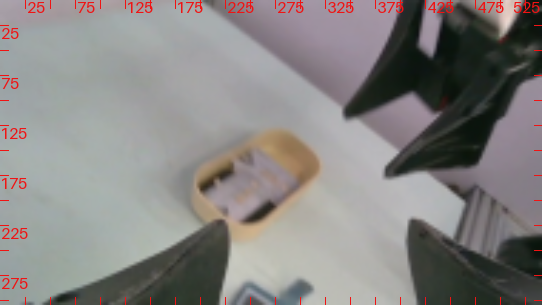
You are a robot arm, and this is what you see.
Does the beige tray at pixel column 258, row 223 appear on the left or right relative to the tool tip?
left
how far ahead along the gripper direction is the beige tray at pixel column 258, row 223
approximately 150mm
